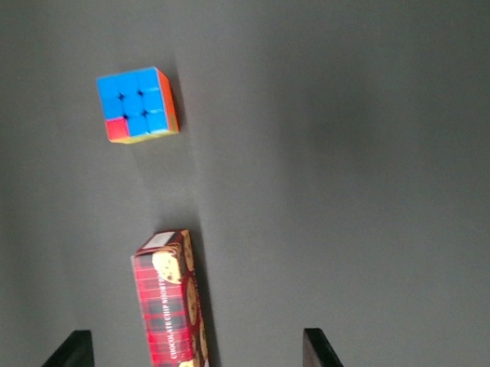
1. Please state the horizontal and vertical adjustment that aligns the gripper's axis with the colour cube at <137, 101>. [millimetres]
Go 61 millimetres left and 124 millimetres up.
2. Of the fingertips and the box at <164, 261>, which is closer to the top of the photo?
The box at <164, 261> is closer to the top edge than the fingertips.
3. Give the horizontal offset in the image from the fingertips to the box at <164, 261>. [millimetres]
Close to 37 millimetres left.
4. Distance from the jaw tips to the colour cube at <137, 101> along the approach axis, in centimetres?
Approx. 17.8 centimetres.
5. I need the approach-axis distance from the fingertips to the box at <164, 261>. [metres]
Still 0.154 metres.
